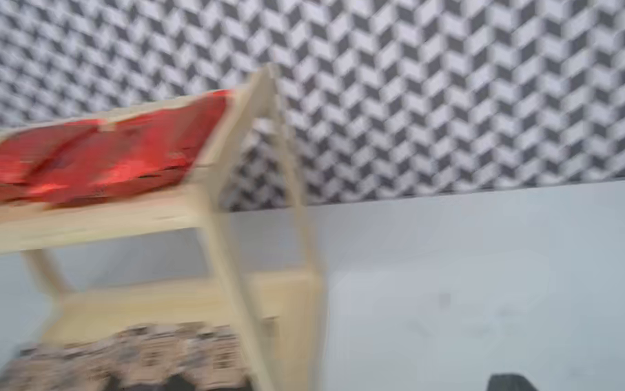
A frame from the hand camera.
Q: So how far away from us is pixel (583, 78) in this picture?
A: 50.4 cm.
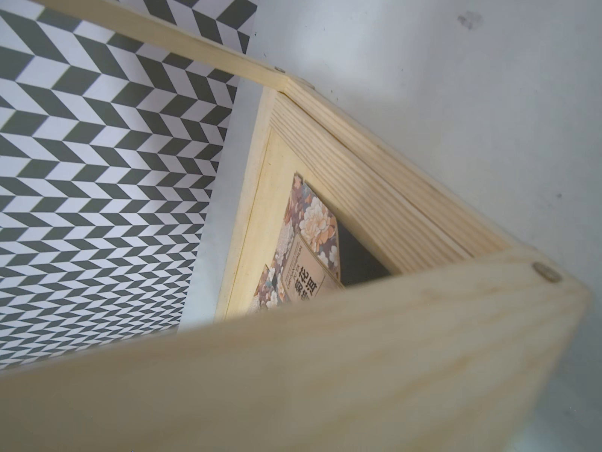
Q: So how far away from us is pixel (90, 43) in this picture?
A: 23.2 cm.
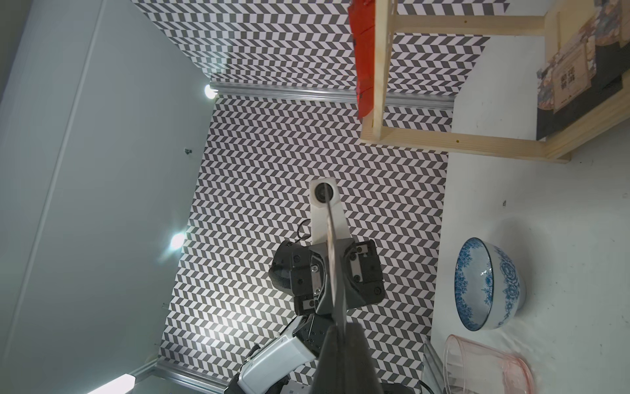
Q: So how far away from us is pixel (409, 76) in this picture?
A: 68.7 cm.
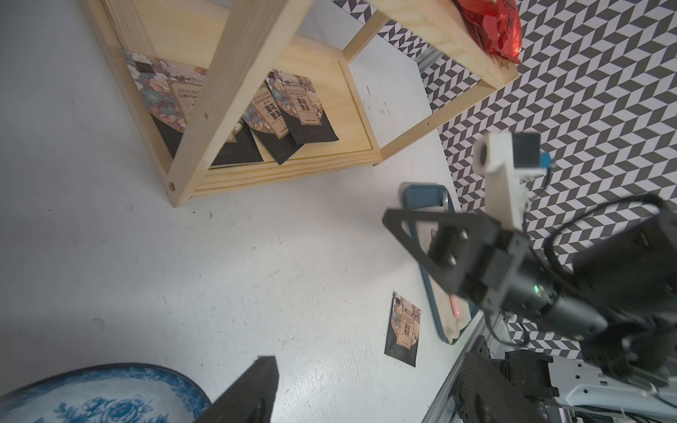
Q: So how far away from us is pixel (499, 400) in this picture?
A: 7.0 cm.
